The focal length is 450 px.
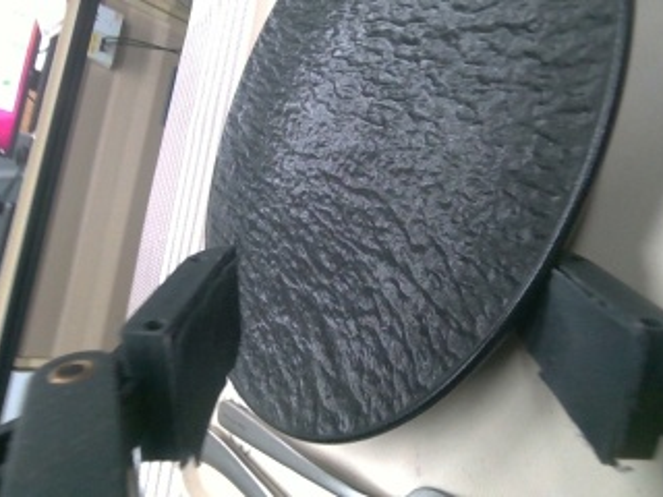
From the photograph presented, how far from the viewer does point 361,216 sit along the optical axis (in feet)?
0.518

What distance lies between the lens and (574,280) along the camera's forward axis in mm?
76

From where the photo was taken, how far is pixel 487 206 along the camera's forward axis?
0.371 ft

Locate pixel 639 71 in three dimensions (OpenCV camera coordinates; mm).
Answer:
(71, -41, 103)

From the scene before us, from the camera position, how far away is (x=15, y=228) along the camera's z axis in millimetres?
1240

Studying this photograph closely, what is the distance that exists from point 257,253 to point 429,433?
11.4cm

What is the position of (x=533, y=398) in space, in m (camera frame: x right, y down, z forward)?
(0.049, 0.036, 0.108)

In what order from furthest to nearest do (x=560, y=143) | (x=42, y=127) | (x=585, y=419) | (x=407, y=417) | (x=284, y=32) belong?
(x=42, y=127), (x=284, y=32), (x=407, y=417), (x=560, y=143), (x=585, y=419)

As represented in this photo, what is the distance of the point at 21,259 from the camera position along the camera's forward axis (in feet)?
3.298

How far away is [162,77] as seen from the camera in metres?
1.498

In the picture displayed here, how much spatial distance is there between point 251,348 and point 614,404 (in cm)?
14.3

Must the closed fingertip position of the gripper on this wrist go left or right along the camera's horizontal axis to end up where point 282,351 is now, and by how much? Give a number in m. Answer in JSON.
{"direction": "left", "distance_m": 0.029}

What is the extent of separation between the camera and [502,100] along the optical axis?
0.378 feet

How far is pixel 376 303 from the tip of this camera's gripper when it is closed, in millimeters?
29

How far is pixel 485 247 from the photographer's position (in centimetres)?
11.1

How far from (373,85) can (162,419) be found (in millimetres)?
135

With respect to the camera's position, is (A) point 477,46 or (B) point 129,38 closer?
(A) point 477,46

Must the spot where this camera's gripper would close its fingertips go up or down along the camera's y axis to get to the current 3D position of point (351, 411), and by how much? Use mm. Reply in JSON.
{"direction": "down", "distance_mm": 41}

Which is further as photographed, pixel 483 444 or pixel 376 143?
pixel 376 143

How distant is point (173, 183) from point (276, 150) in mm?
233

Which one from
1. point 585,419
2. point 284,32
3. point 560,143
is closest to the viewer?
point 585,419

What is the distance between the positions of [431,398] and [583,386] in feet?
0.144

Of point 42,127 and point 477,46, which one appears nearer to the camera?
point 477,46

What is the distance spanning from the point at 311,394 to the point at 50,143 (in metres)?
1.154

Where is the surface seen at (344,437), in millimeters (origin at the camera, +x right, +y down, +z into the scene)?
(4, 56, 131)

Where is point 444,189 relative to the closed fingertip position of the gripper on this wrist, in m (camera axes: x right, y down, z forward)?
(0.022, -0.024, 0.014)

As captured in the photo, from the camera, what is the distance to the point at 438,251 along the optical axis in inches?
4.91
